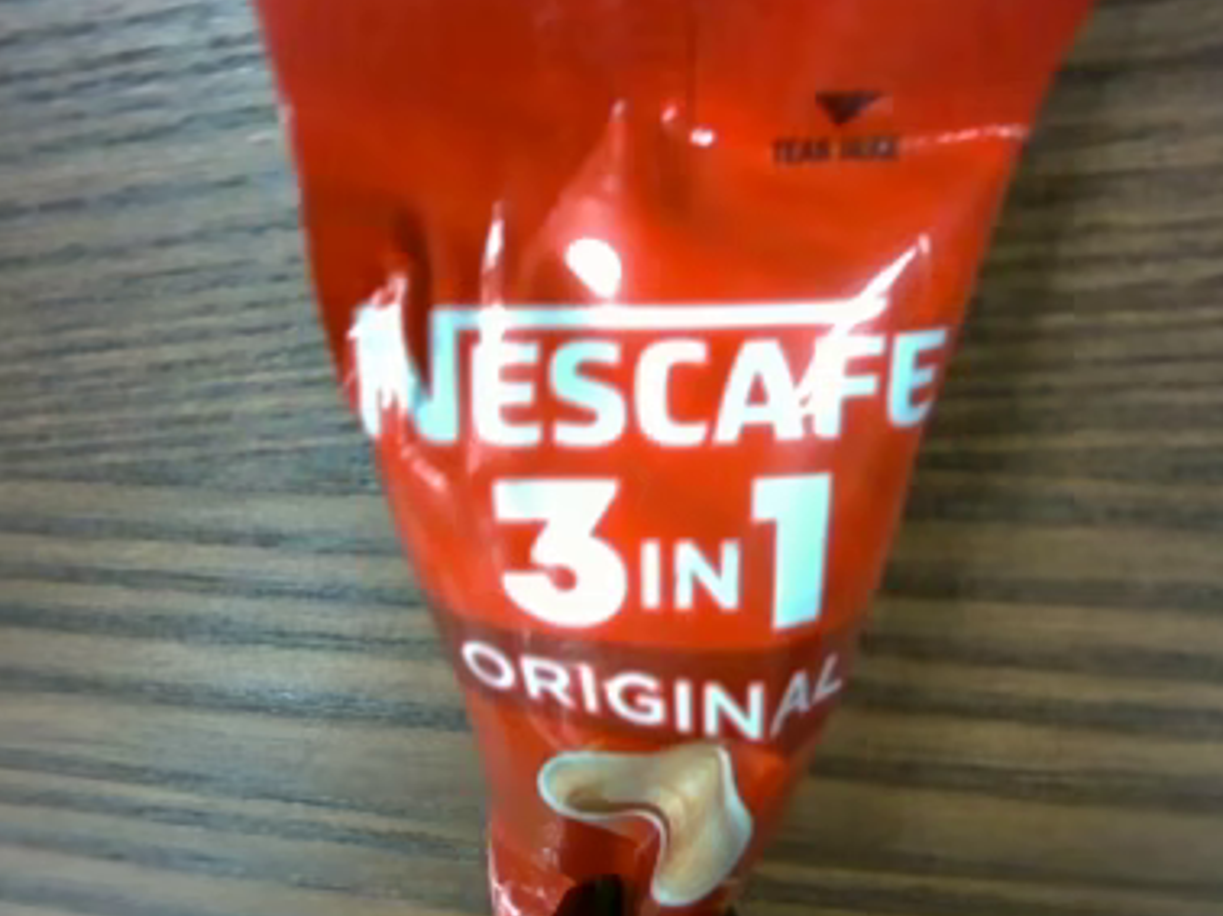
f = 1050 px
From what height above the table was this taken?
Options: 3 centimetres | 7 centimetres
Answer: 7 centimetres
